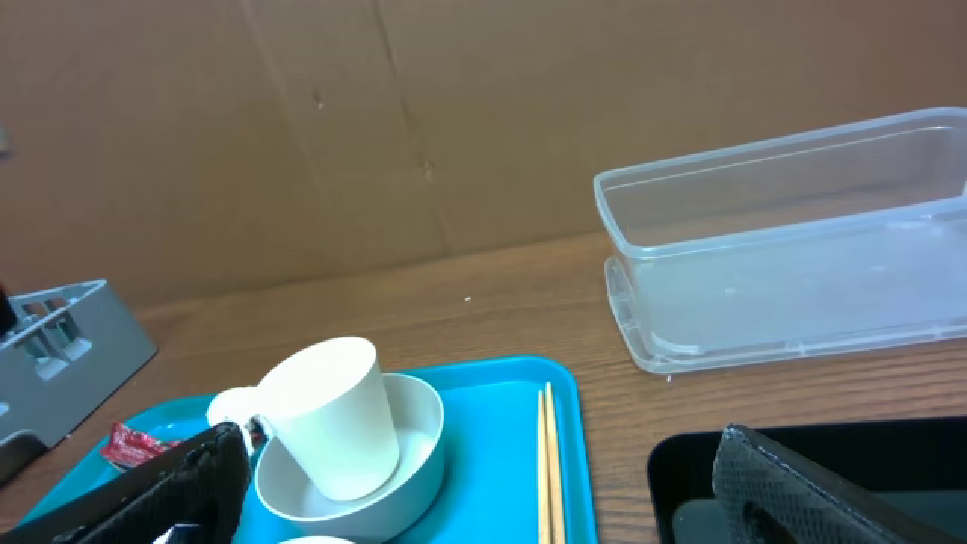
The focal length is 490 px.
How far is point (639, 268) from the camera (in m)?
0.330
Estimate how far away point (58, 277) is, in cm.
75.8
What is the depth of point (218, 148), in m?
0.621
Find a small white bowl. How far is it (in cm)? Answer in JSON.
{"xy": [367, 520], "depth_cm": 26.8}
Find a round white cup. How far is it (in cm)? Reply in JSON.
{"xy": [324, 405], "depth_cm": 27.3}
